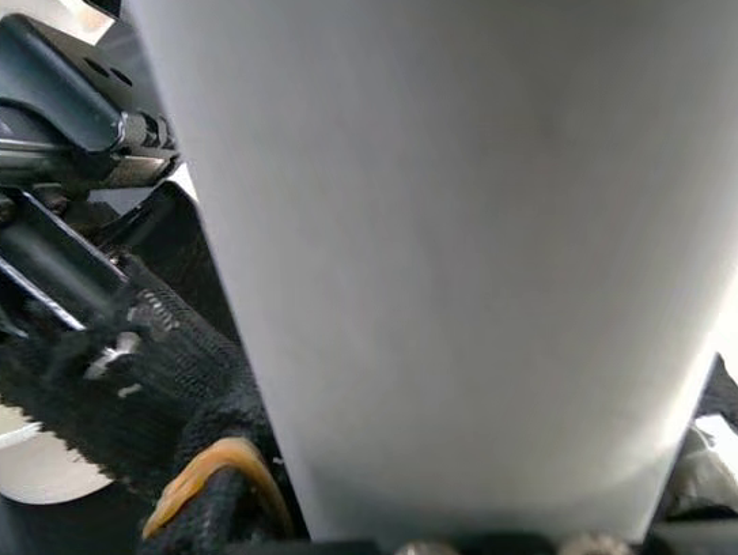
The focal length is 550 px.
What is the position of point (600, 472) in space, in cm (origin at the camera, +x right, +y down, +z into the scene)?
(2.8, 2.4, 6.6)

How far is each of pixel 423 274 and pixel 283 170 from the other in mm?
16

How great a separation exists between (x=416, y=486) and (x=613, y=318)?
0.103 feet

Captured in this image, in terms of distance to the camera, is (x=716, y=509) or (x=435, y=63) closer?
(x=435, y=63)

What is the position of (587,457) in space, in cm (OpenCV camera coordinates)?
(2.6, 2.1, 6.4)

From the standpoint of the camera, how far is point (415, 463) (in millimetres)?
65

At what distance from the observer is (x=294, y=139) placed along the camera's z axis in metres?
0.048

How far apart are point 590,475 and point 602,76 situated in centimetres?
4.8

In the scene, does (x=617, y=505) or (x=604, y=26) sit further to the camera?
(x=617, y=505)

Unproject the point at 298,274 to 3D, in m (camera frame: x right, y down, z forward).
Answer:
(-0.007, 0.000, 0.056)

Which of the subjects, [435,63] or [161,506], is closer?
[435,63]

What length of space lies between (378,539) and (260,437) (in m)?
0.021

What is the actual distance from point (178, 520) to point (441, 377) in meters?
0.041

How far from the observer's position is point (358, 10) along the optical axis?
41mm

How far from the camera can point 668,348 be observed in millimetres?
58

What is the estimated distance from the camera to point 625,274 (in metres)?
0.050

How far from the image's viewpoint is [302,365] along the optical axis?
0.064m

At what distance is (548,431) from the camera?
0.199ft

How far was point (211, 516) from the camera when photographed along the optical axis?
72 millimetres

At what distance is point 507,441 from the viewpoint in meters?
0.061
